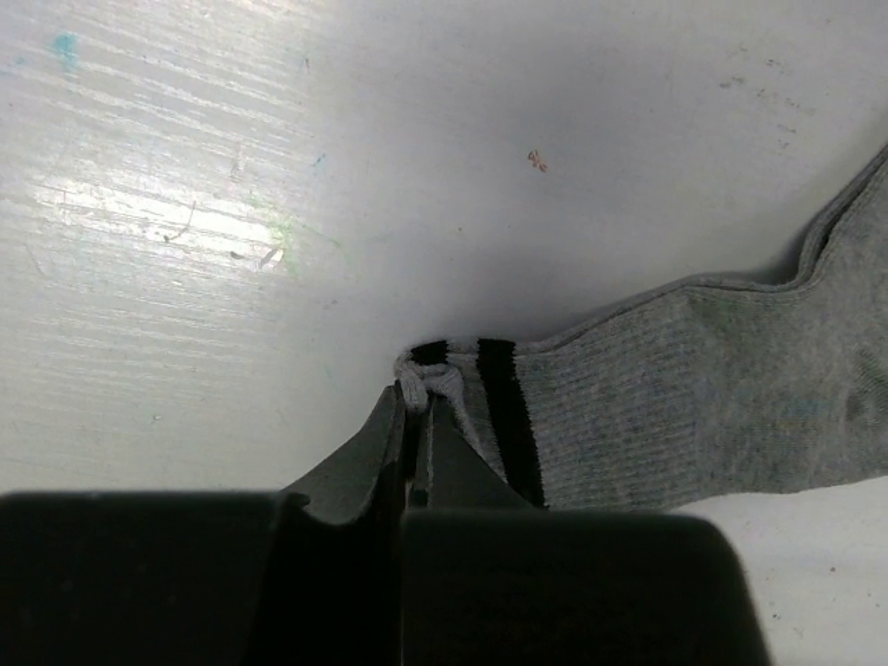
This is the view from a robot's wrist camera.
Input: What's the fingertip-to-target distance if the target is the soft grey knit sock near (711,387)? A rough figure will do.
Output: Distance is 9 cm.
